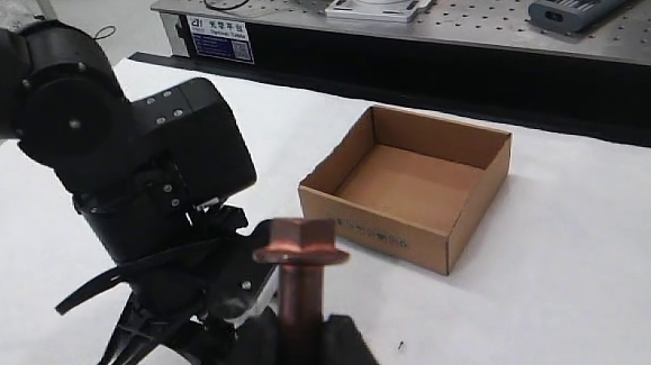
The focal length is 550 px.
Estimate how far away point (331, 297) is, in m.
0.481
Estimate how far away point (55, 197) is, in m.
0.664
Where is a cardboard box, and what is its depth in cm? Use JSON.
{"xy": [381, 235], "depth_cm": 48.3}
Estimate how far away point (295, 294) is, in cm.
10.7
